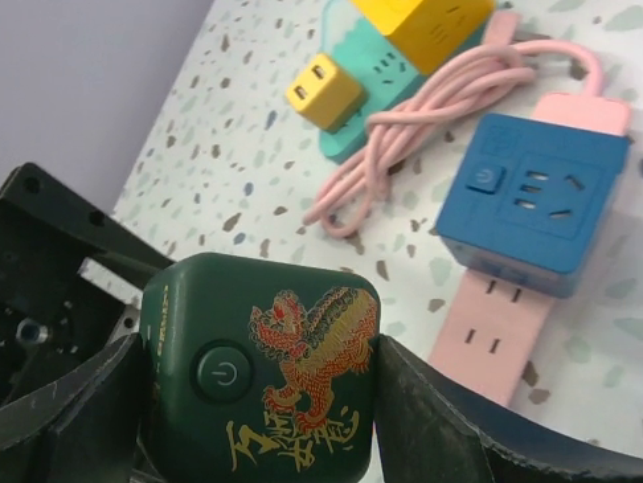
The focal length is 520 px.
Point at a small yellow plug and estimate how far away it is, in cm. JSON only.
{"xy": [326, 89], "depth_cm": 35.0}
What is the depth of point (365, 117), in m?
0.376
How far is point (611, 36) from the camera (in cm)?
29.3
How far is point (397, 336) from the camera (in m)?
0.340
